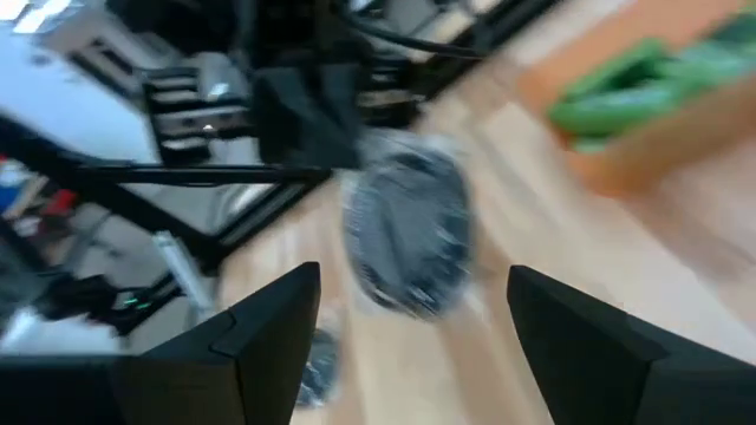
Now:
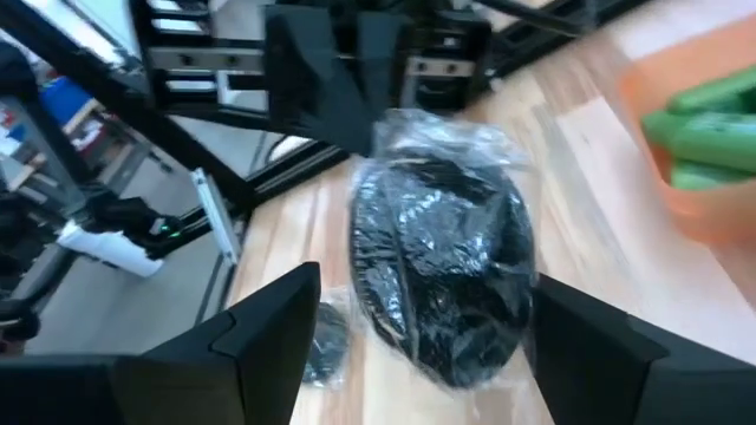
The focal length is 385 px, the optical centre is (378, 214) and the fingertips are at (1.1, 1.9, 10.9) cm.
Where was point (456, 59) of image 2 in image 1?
[394, 89]
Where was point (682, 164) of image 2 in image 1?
[580, 138]
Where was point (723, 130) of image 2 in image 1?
[604, 105]
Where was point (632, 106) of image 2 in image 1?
[536, 104]
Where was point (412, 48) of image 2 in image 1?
[360, 86]
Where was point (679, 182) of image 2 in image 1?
[583, 152]
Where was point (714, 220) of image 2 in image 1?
[614, 173]
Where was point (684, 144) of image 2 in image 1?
[579, 122]
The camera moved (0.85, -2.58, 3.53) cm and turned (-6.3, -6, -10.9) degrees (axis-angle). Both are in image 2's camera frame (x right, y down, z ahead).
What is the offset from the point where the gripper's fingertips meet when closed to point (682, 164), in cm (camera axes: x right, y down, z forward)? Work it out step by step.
Match in image 1: (580, 138)
Lens distortion: small
Without the rotation = (580, 138) rotated by (6.3, 6, 10.9) degrees = (656, 134)
Disparity in y = 134 - 164 = -30 px
Pixels from centre = 134 - 214 = -80 px
Depth = (focal length * move down - pixels from centre * move ahead) / disparity = (385 * (-2.58) - (-80) * 3.53) / (-30) = (-993.3 - (-282.4)) / (-30) = -710.9 / (-30) = 23.7 cm
Right of the camera: about 19.0 cm
Down from the camera: about -3.1 cm
Offset = (right, down, depth) - fingertips = (19.0, -3.1, 23.7) - (1.1, 1.9, 10.9) = (17.9, -5.0, 12.8) cm
Would the fingertips close on that exact spot? no
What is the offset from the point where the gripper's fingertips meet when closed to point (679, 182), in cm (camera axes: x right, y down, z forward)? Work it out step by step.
Match in image 1: (583, 152)
Lens distortion: small
Without the rotation = (583, 152) rotated by (6.3, 6, 10.9) degrees = (656, 150)
Disparity in y = 150 - 182 = -32 px
Pixels from centre = 150 - 214 = -64 px
Depth = (focal length * move down - pixels from centre * move ahead) / disparity = (385 * (-2.58) - (-64) * 3.53) / (-32) = (-993.3 - (-225.92)) / (-32) = -767.38 / (-32) = 24.0 cm
Right of the camera: about 19.0 cm
Down from the camera: about -2.0 cm
Offset = (right, down, depth) - fingertips = (19.0, -2.0, 24.0) - (1.1, 1.9, 10.9) = (17.9, -3.9, 13.1) cm
Would the fingertips close on that exact spot? no
